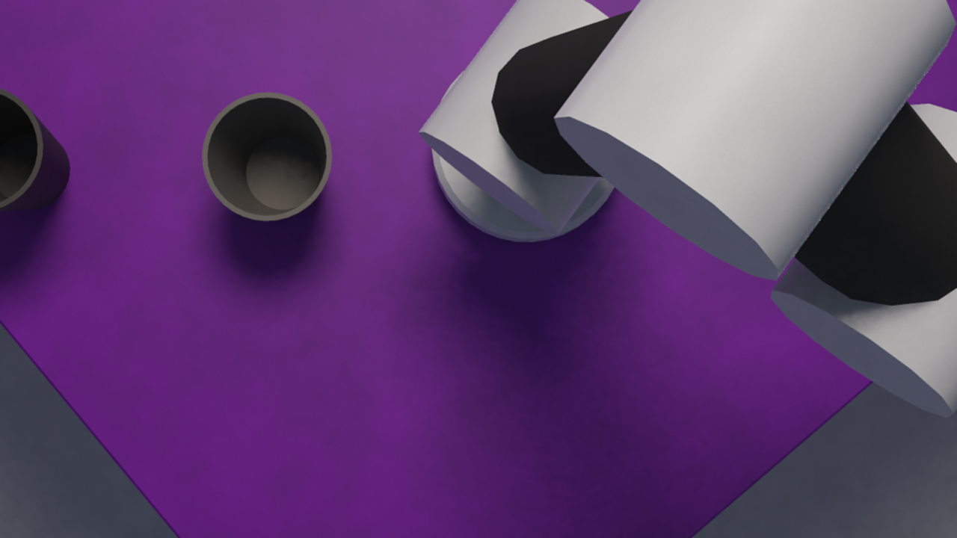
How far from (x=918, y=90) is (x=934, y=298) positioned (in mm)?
406

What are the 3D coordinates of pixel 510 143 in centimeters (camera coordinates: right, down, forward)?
(1.6, -6.2, 73.3)

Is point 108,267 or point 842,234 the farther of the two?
point 108,267

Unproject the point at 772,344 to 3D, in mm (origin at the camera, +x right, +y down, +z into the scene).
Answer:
(189, 49, 946)

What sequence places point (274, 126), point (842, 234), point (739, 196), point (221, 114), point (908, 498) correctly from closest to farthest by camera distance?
point (739, 196) → point (842, 234) → point (221, 114) → point (274, 126) → point (908, 498)

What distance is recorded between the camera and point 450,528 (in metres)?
0.934

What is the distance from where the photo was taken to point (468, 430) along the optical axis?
3.077ft

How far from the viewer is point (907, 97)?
1.610 ft

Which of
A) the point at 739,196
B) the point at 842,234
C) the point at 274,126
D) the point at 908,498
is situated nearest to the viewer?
the point at 739,196

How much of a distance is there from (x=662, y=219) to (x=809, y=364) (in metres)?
0.447

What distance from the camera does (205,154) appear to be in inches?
33.57

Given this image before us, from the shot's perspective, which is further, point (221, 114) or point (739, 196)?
point (221, 114)

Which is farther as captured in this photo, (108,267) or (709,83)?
(108,267)

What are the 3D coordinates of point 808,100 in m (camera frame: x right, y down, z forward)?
(0.102, -0.052, 0.453)

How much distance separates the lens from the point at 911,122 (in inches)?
20.64

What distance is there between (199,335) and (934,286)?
19.94 inches

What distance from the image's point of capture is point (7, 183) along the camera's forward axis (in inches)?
36.77

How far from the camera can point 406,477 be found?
0.935 metres

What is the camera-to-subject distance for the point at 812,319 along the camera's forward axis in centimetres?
63.1

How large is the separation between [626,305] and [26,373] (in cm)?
110.3

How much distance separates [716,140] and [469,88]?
0.323 meters

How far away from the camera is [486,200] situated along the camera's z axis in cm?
91.0

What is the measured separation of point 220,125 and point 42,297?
179 millimetres
